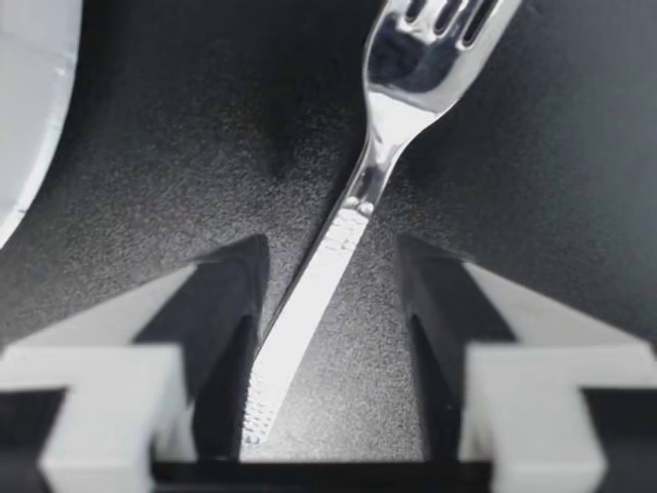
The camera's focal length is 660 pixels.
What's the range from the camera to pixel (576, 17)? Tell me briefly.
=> 0.148m from the camera.
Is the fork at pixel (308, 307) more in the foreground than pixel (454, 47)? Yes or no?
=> No.
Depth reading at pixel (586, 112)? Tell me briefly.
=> The camera is 0.160m from pixel (586, 112).
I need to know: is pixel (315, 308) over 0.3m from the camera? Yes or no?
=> No.
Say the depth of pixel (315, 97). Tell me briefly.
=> The camera is 0.160m from pixel (315, 97).
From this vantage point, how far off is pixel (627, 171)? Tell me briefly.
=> It's roughly 0.167m from the lens.
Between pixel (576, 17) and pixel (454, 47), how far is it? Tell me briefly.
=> Around 0.029m, point to point.
